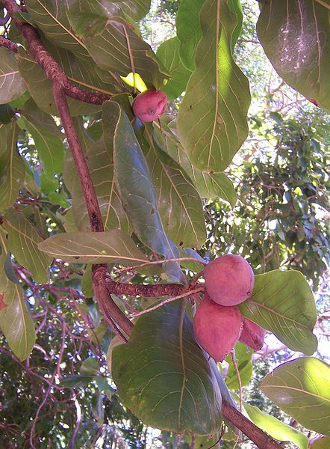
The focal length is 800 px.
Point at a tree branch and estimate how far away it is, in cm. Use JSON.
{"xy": [93, 215], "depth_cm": 70.9}
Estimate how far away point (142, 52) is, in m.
0.814
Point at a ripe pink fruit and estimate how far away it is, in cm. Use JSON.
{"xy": [217, 328], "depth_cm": 66.8}
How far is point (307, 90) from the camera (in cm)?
74.1
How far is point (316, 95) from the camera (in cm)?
73.9
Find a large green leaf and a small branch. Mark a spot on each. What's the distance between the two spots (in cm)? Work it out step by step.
Large green leaf: at (140, 194), depth ≈ 70.9 cm
Small branch: at (146, 289), depth ≈ 67.0 cm
Gap in the image plane ≈ 8.0 cm
Depth gap = 70.9 − 67.0 = 3.9 cm
Straight-line distance = √(gap in the image plane² + depth gap²) = √(8.0² + 3.9²) = 8.9 cm
